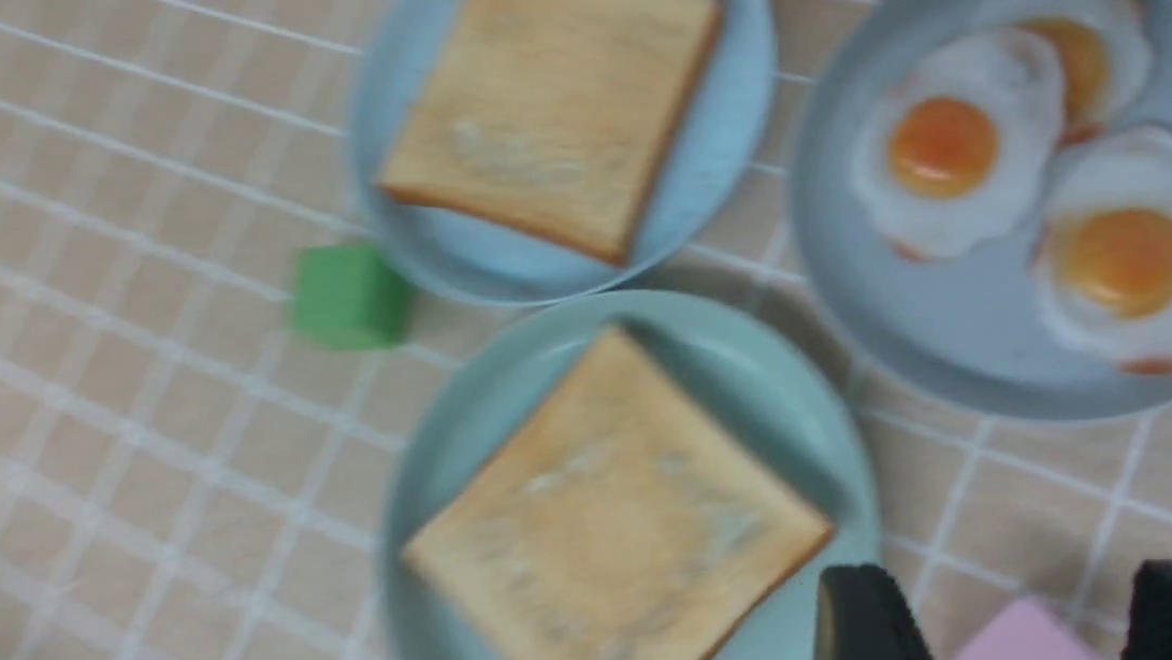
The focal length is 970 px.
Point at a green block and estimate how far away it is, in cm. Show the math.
Pixel: (350, 302)
Opposite edges: (293, 296), (413, 296)
Size in pixels = 413 - 293 = 120 px
Real size ~ 4.9 cm
Distance from the camera = focal length * real size / size in pixels = 970 * 4.9 / 120 = 39.6 cm
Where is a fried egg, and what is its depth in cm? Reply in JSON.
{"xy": [1142, 256], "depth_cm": 33.8}
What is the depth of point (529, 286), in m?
0.404
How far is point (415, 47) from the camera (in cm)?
44.2
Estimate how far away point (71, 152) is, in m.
0.492
